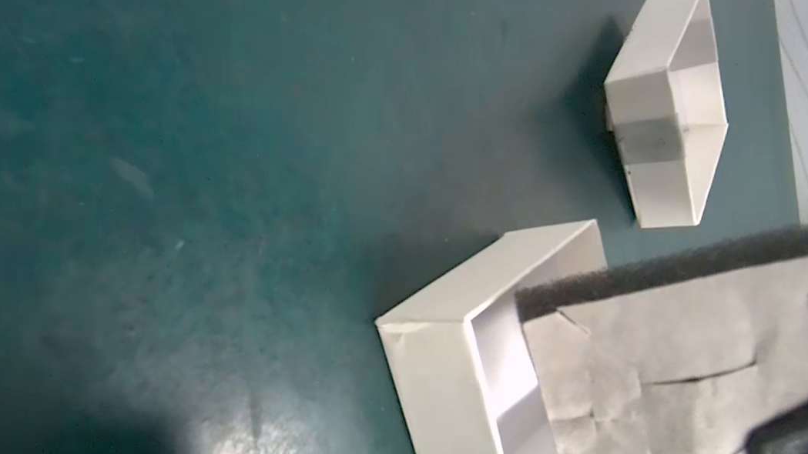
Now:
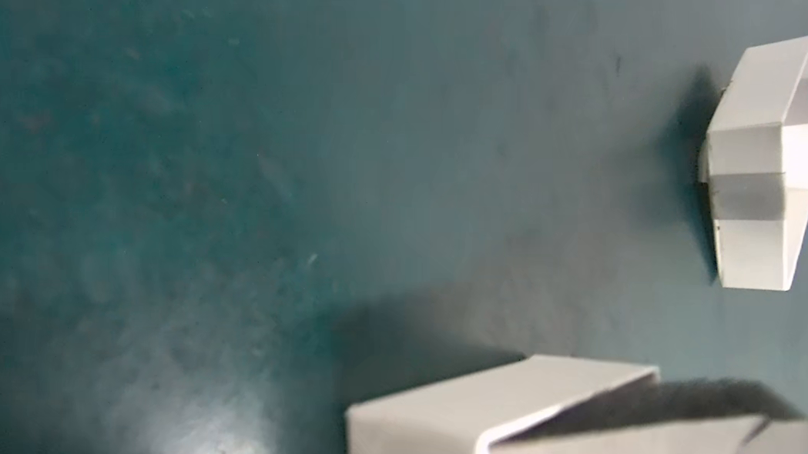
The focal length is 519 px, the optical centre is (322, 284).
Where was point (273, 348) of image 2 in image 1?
[146, 328]
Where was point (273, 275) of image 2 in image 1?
[139, 265]
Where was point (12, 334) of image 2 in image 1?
out of view
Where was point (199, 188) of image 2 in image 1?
[55, 195]
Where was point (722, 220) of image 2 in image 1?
[631, 165]
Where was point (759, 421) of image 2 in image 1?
moved
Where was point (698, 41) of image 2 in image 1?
out of view
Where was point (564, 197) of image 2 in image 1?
[451, 161]
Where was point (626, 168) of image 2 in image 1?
[522, 125]
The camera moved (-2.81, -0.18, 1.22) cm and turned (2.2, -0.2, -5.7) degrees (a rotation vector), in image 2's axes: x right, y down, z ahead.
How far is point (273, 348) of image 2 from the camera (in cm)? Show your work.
Match in image 1: (146, 328)
Lens distortion: small
Corrected for the turn = (146, 328) rotated by (-2.2, 0.2, 5.7) degrees = (143, 330)
Shift in x = 143 − 273 = -130 px
Pixels from centre = 143 − 322 = -179 px
Depth = (focal length × move right − pixels from centre × move ahead) / shift = (519 × (-2.81) − (-179) × 1.22) / (-130) = (-1458.39 − (-218.38)) / (-130) = -1240.01 / (-130) = 9.5 cm
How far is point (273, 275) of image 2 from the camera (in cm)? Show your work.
Match in image 1: (139, 265)
Lens distortion: small
Corrected for the turn = (139, 265) rotated by (-2.2, 0.2, 5.7) degrees = (143, 267)
Shift in x = 143 − 273 = -130 px
Pixels from centre = 143 − 322 = -179 px
Depth = (focal length × move right − pixels from centre × move ahead) / shift = (519 × (-2.81) − (-179) × 1.22) / (-130) = (-1458.39 − (-218.38)) / (-130) = -1240.01 / (-130) = 9.5 cm
